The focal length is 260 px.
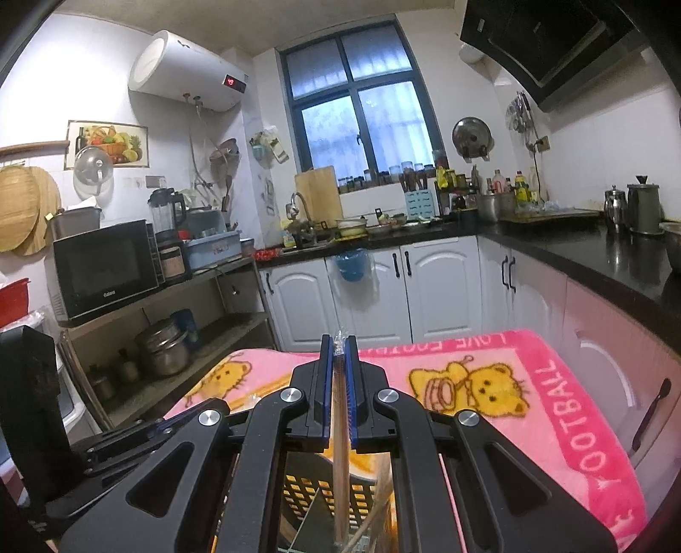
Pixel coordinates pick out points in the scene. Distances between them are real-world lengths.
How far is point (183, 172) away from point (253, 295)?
947mm

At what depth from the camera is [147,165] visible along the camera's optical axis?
1112mm

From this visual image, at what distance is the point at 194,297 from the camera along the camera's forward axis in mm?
1456

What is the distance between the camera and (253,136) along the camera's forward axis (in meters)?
1.705

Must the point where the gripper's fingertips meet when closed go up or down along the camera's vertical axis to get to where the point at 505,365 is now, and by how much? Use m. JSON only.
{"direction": "down", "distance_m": 0.124}

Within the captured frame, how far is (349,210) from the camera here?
1849mm

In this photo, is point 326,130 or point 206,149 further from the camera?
point 326,130

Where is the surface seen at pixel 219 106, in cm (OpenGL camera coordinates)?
(-87.2, 127.3, -145.9)

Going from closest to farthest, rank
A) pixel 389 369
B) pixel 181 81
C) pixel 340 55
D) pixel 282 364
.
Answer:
pixel 389 369, pixel 282 364, pixel 181 81, pixel 340 55

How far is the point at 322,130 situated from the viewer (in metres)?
1.905

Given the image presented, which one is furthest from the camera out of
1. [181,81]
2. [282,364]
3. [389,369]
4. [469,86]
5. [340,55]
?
[340,55]

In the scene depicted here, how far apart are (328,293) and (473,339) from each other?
1.011m

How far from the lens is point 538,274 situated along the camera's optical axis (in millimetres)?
553

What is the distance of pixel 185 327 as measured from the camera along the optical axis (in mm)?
1043

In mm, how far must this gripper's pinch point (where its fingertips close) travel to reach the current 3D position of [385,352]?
467

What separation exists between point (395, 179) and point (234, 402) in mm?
1737

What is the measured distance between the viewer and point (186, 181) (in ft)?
4.630

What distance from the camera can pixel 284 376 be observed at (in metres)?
0.548

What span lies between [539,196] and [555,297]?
0.988 m

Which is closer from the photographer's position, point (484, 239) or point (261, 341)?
point (484, 239)

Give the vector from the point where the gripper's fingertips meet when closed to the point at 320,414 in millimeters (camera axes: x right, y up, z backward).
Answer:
(-7, -6, 55)

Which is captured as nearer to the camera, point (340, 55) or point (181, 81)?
point (181, 81)

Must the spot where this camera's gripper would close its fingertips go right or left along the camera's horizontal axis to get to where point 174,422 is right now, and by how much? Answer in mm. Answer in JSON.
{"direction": "left", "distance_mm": 105}

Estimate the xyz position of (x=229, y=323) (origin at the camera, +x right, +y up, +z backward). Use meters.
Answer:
(-0.658, -0.265, -1.466)

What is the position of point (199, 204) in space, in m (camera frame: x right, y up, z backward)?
(-0.935, 0.504, -1.533)

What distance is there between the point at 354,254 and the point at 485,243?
2.119 feet

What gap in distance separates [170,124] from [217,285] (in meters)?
1.174
